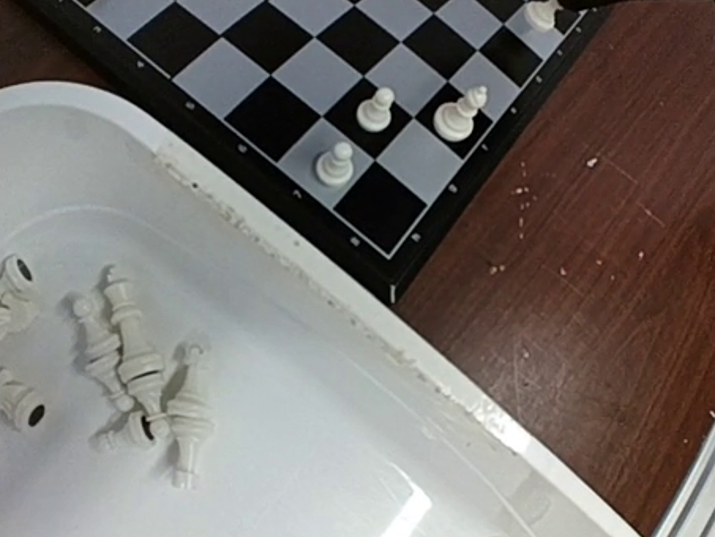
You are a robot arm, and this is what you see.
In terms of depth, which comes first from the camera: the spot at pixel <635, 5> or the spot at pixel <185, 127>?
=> The spot at pixel <185, 127>
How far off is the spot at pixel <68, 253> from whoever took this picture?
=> 20.4 centimeters
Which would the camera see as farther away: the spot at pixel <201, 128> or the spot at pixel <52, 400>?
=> The spot at pixel <201, 128>
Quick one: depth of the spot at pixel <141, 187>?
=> 17.2 centimeters
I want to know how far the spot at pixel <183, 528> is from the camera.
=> 19.4 centimeters
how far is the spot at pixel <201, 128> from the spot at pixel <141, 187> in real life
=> 5.8 centimeters
